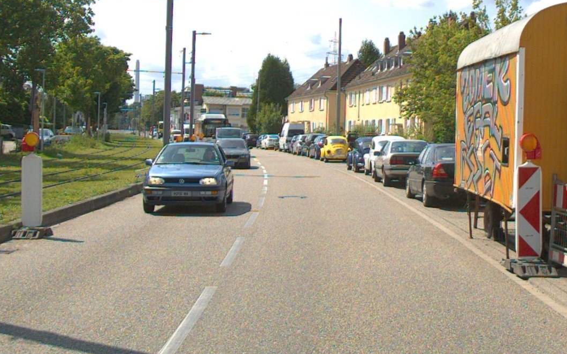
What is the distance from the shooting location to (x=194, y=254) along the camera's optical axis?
37.4 ft

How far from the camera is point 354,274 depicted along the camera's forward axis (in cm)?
977

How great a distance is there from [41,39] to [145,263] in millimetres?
43167

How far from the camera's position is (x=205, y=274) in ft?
32.1

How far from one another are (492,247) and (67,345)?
687cm

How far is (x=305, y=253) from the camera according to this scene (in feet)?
37.6

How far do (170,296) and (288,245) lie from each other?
13.7ft

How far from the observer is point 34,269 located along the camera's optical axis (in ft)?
33.5

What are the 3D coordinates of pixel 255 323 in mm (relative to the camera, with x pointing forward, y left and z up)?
(7212, 225, -1152)

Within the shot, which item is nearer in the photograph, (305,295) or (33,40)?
(305,295)

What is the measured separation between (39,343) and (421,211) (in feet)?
40.2

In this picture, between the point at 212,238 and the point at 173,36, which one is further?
the point at 173,36

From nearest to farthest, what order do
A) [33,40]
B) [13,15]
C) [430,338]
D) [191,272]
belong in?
[430,338]
[191,272]
[13,15]
[33,40]

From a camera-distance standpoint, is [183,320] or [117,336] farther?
[183,320]

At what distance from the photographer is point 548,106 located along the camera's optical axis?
395 inches

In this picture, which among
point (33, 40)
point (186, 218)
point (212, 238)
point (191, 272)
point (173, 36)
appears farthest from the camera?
point (33, 40)

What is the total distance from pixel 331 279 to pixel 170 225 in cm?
607

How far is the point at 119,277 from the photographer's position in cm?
964

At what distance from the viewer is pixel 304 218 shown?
53.3 ft

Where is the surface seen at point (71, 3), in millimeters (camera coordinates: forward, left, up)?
(53491, 12882, 10102)

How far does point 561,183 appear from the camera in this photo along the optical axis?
9899 mm

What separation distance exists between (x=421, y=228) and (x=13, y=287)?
745 cm

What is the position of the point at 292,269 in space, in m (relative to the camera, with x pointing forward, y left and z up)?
(10.10, -0.11, -1.02)
